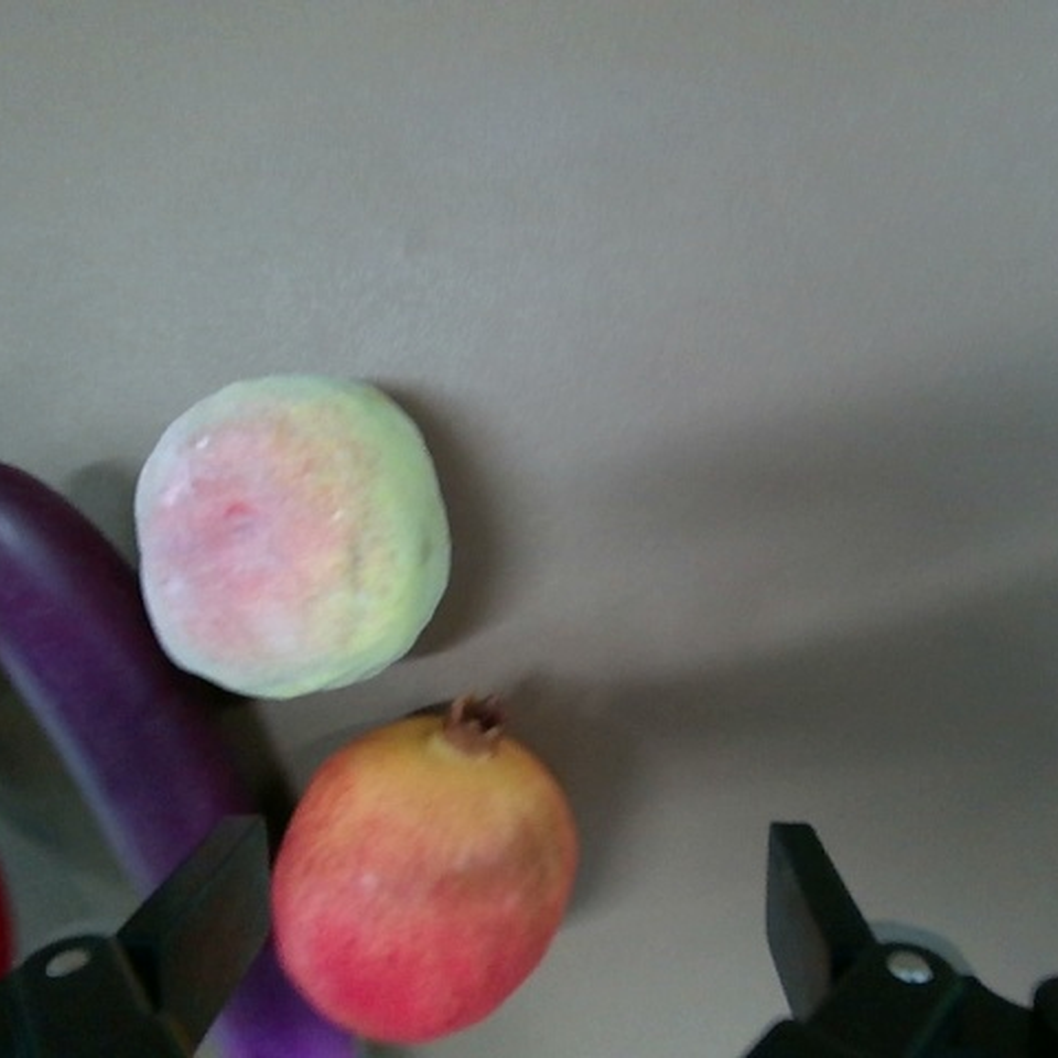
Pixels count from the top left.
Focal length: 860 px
To place the red fruit @ (426,860) at the eggplant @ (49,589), the robot would have to move it horizontally to the left in the image.
The answer for where the red fruit @ (426,860) is vertically in the image relative to the eggplant is down.
